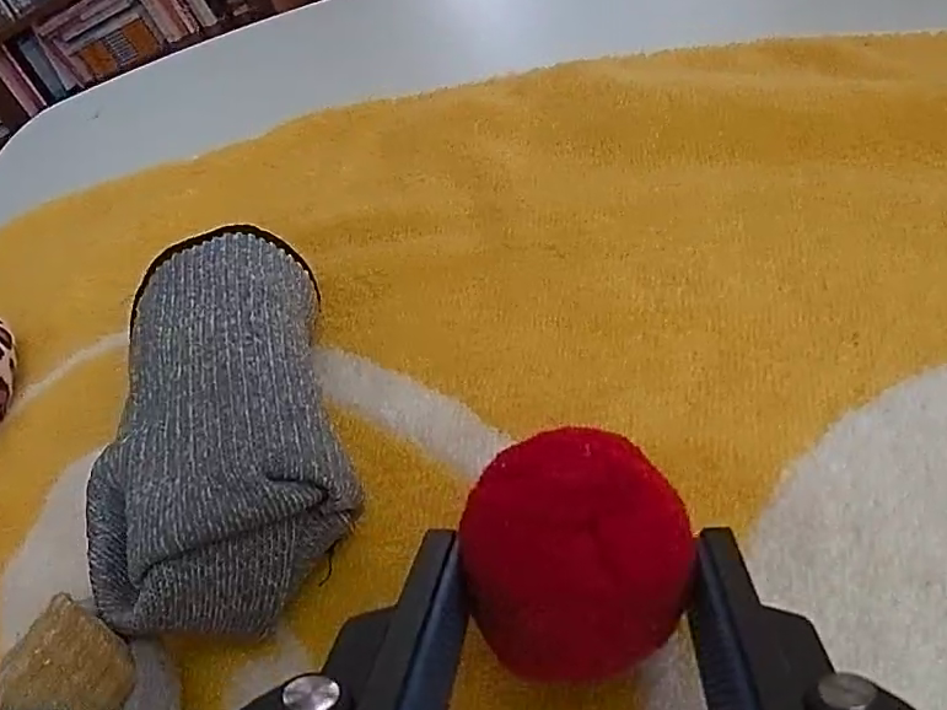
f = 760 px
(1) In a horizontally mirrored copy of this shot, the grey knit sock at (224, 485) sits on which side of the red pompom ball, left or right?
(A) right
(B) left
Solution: (A)
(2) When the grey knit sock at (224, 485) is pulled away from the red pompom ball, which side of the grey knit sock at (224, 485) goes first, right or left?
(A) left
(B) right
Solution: (A)
